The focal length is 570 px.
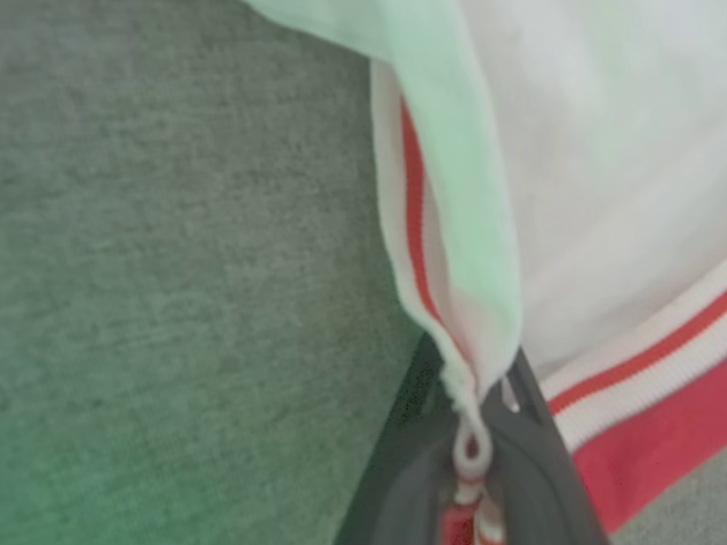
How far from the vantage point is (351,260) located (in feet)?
0.29

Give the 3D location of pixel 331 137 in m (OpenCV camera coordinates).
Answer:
(-0.005, -0.020, 0.084)

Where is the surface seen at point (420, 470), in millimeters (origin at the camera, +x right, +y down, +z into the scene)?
(7, 24, 69)

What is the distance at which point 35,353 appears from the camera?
8.2cm

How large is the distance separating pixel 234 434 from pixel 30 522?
0.03m

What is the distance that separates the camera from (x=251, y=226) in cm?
8.4

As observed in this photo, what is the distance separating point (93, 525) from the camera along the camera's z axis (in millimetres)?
88

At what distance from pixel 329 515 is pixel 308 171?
0.06 metres

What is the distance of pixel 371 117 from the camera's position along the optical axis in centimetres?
8.5

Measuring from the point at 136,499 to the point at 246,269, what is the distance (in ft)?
0.12

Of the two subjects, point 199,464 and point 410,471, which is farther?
point 199,464

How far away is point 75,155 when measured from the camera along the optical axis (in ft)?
0.26

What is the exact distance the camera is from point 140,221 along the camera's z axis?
3.19 inches

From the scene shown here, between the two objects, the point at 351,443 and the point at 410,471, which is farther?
the point at 351,443

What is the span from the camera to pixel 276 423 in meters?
0.09

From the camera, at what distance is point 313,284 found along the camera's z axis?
8.8 centimetres

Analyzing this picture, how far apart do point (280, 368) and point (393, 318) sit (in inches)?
0.72

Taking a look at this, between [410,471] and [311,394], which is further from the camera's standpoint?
[311,394]

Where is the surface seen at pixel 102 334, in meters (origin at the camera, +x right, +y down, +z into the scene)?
(-0.034, 0.008, 0.083)

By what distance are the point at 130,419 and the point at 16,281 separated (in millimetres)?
23
